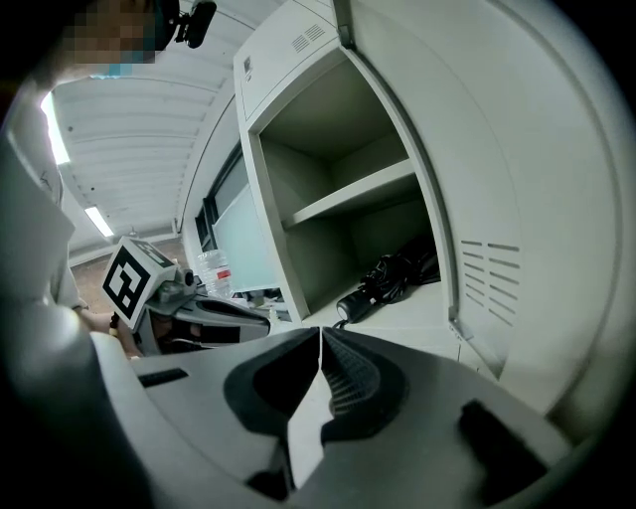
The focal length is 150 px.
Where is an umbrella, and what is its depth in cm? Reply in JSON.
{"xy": [389, 276], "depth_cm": 23.9}
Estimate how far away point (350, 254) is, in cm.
56.5
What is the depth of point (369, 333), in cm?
19.9
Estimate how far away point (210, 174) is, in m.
1.842
